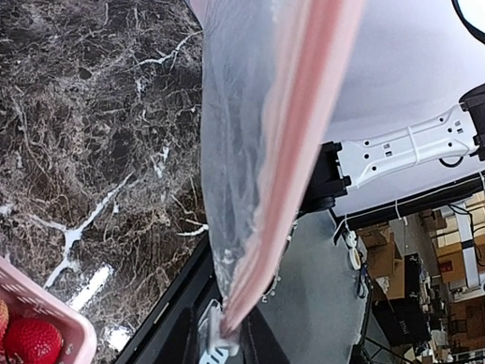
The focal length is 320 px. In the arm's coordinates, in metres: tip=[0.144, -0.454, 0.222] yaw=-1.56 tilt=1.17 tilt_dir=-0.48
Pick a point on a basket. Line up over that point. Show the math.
Basket: at (26, 297)
Where the gripper would land: (66, 308)
Gap right in the image: about -0.021 m
Gap up in the image: about 0.003 m
Image right, in the arm's axes = (cos(yaw), sin(yaw)) = (cos(-1.56), sin(-1.56)) = (0.011, -1.000)
Image up, in the arm's axes = (-sin(yaw), cos(yaw)) = (1.000, 0.011)
Move = gap right * image right + gap up * image up = -0.021 * (0.011, -1.000) + 0.003 * (1.000, 0.011) = (0.003, 0.021) m
New position = tip + move = (0.144, -0.454) + (0.003, 0.021) = (0.147, -0.433) m
Distance to move = sqrt(0.003^2 + 0.021^2) = 0.021 m
Lined up before the move (within 0.02 m)? 0.021 >= 0.02, so no
